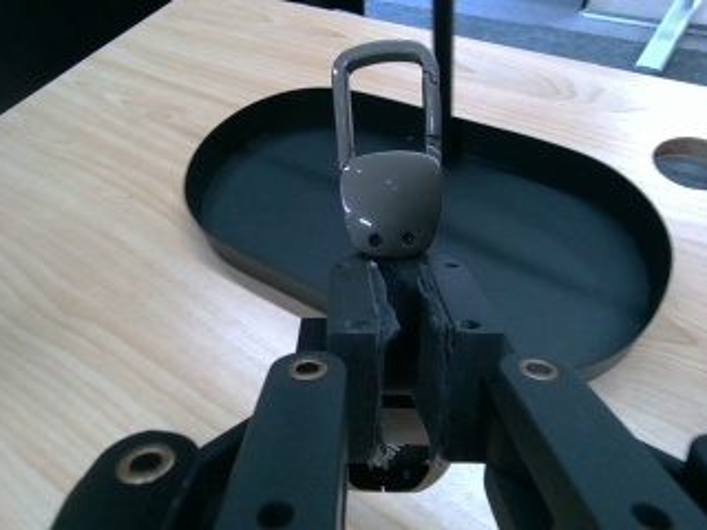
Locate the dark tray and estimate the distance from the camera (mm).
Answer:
(549, 255), 278 mm

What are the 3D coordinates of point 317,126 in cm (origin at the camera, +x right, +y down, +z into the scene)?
(-2.8, -10.6, 36.9)

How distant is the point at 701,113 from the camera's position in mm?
334

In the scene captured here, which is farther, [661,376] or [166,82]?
[166,82]

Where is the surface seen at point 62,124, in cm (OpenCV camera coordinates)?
(-26.0, -12.6, 42.6)

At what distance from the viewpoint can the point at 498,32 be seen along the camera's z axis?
5.199 ft

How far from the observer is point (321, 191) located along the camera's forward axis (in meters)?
0.33

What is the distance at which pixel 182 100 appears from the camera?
16.69 inches

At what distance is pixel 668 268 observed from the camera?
0.24 metres

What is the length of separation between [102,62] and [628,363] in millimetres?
527

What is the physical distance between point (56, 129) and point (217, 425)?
333 millimetres

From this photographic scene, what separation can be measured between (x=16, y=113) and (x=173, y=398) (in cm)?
36.2

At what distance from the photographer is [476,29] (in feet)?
5.28

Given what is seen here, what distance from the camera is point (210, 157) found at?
0.34 metres

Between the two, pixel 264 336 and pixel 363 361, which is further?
pixel 264 336

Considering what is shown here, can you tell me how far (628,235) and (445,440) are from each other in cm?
25.1

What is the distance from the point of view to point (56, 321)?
299 millimetres

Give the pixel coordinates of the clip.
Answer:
(389,166)
